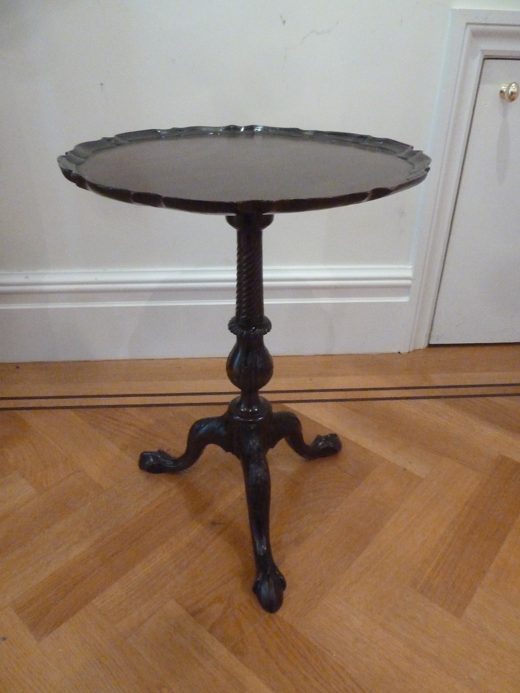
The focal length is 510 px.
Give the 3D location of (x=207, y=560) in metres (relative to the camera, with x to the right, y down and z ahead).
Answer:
(-0.10, 0.41, 0.98)

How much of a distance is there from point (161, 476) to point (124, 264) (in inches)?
25.5

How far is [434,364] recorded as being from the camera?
5.29ft

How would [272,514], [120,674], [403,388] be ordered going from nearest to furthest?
1. [120,674]
2. [272,514]
3. [403,388]

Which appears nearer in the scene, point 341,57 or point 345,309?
point 341,57

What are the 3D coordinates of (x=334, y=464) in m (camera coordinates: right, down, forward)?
(0.18, 0.28, 1.22)

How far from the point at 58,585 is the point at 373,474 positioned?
69 centimetres

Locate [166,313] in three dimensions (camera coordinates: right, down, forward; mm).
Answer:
(-284, -99, 1555)

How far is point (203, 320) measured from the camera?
5.17ft

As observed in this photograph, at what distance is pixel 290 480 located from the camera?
118 cm

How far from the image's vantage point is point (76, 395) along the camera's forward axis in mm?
1453

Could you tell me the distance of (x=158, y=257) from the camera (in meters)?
1.49

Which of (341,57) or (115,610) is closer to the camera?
(115,610)

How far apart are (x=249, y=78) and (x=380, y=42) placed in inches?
13.1

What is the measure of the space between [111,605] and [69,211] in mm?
1016

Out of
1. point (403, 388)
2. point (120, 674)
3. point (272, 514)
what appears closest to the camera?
point (120, 674)

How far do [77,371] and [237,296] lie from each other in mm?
818

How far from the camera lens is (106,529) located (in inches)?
41.1

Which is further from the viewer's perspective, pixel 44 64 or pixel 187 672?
pixel 44 64

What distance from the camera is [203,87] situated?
128 centimetres

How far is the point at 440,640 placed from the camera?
0.85 metres

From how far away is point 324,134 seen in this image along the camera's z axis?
104 cm

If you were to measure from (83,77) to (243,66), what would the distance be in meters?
0.39
